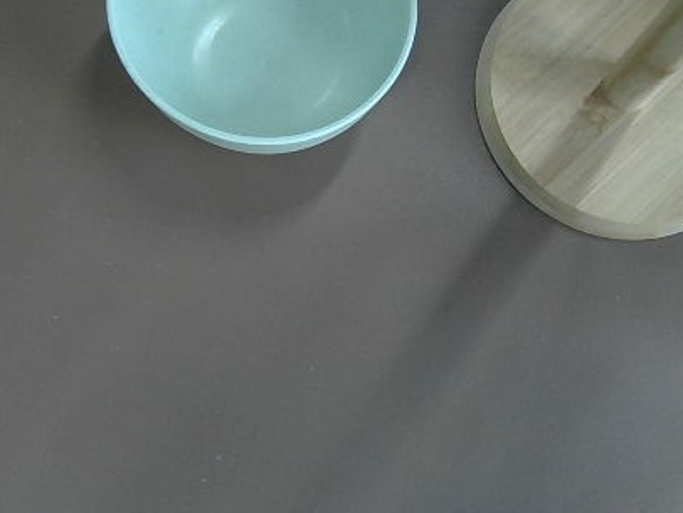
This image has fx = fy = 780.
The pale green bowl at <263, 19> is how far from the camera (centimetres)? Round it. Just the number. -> 39
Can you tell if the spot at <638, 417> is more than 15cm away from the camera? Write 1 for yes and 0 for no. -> 1
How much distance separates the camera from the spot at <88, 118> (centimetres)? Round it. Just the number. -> 38
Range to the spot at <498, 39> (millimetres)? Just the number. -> 399
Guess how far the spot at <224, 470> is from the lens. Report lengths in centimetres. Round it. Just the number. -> 35
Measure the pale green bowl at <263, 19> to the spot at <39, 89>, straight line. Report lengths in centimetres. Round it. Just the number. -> 12
